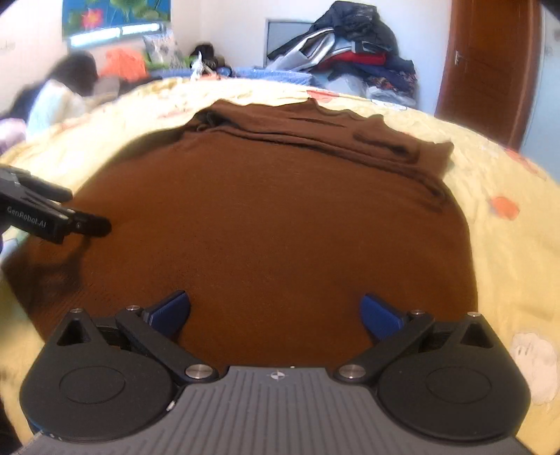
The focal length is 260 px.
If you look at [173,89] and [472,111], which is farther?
[472,111]

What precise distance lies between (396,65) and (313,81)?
4.162 ft

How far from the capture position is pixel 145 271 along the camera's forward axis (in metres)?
0.152

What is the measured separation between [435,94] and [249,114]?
2344 mm

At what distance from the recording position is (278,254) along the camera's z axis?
16.6cm

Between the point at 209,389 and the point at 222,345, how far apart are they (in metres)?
0.072

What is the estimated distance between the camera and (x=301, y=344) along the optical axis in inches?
4.73

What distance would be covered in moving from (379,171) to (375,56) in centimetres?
193.1

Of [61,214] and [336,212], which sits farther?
[336,212]

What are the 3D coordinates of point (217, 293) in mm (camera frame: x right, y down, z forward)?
(-35, 33, 142)

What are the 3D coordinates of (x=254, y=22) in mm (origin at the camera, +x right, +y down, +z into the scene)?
(-253, -2263, 2072)

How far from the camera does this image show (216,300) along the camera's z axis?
0.138 metres

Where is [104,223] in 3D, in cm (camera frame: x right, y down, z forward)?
(-14.1, -1.0, 17.6)

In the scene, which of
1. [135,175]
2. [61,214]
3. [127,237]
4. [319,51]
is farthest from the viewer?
[319,51]

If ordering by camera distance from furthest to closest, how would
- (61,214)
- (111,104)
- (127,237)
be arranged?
(111,104) > (127,237) > (61,214)

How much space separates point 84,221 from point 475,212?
0.363m

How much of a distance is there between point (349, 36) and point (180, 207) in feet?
6.819

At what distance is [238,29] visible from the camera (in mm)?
2161

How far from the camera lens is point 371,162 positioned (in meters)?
0.275

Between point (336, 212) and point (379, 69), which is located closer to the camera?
point (336, 212)

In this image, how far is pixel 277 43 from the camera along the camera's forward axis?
212.0 cm

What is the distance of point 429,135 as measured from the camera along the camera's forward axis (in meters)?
0.407

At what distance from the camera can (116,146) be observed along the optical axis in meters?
0.324
